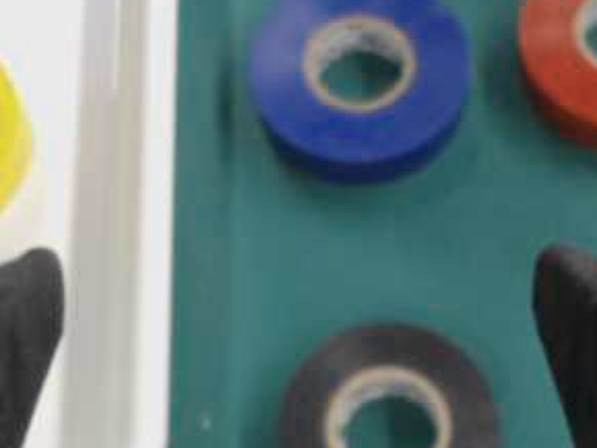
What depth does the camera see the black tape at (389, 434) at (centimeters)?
40.9 cm
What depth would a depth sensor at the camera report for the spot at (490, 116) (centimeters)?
45.2 cm
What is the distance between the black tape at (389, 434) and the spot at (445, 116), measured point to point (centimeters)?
10.6 cm
